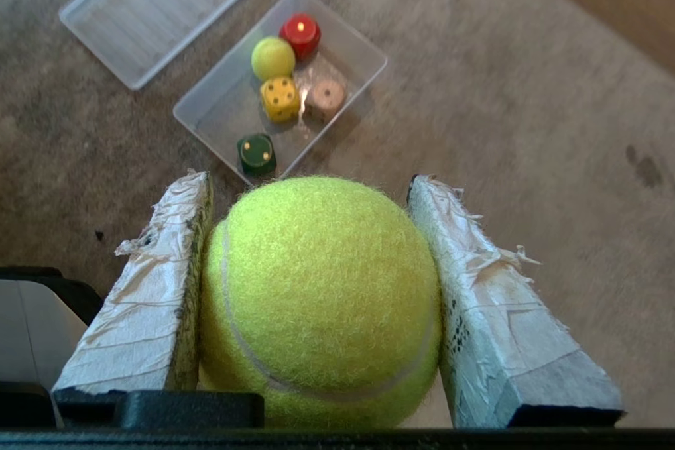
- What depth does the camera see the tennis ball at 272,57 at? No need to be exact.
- Depth: 62 centimeters.
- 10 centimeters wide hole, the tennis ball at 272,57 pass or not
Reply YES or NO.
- YES
